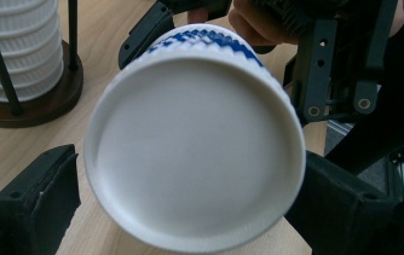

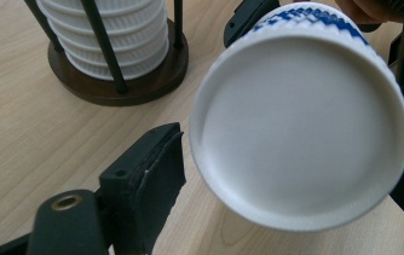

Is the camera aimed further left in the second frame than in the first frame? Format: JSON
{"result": "yes"}
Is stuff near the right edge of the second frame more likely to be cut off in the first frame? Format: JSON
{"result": "no"}
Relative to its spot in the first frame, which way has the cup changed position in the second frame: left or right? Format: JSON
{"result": "right"}
